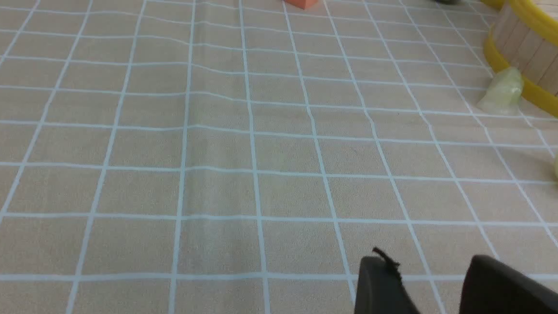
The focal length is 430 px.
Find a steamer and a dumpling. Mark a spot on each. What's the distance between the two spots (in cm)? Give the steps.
Steamer: at (526, 43), depth ~ 38.7 cm
Dumpling: at (503, 91), depth ~ 38.3 cm
Difference across the image ~ 5.0 cm
Depth difference = 38.7 - 38.3 = 0.4 cm
Straight-line distance = sqrt(difference across the image**2 + depth difference**2) = sqrt(5.0**2 + 0.4**2) = 5.0 cm
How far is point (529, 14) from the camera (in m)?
0.379
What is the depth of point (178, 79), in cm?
35.1
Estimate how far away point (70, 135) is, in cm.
29.1
